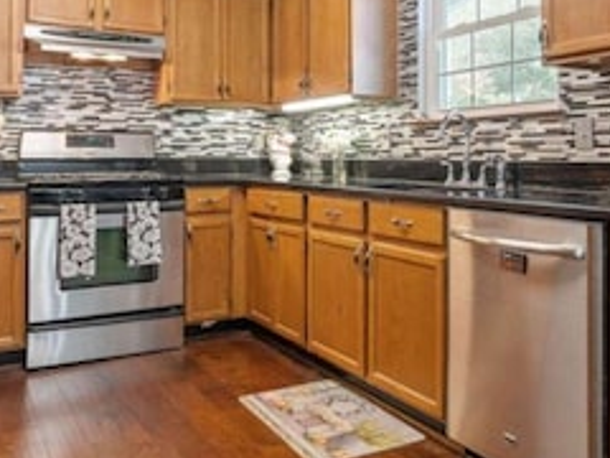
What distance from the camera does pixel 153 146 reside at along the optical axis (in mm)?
4474

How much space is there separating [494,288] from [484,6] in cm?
167

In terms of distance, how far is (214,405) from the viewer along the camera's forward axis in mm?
2989

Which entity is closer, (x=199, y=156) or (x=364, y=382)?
(x=364, y=382)

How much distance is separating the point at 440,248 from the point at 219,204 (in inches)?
72.9

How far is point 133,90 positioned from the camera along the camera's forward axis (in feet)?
14.4

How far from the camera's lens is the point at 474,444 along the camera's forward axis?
2.34 metres

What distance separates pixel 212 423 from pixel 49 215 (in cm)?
143

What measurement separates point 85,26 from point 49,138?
2.28ft

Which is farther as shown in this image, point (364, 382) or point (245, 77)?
point (245, 77)

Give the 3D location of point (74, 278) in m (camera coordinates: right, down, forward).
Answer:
(-1.15, 0.23, 3.61)

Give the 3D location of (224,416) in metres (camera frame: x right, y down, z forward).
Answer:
(-0.31, 0.73, 2.87)

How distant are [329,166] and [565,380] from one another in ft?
8.70

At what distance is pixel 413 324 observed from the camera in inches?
104

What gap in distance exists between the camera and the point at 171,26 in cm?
420

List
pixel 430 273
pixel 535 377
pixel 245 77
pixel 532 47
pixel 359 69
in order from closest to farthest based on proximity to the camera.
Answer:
pixel 535 377 < pixel 430 273 < pixel 532 47 < pixel 359 69 < pixel 245 77

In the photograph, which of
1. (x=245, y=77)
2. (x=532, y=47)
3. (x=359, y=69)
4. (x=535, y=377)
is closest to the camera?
(x=535, y=377)

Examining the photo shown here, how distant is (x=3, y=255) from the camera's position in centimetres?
354

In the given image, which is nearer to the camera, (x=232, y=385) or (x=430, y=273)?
(x=430, y=273)

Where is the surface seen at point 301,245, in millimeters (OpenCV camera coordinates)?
(-9, 66, 3471)

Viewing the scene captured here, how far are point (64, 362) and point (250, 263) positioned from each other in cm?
109

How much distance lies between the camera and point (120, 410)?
2975 millimetres

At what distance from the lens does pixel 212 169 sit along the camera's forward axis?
4.67 meters
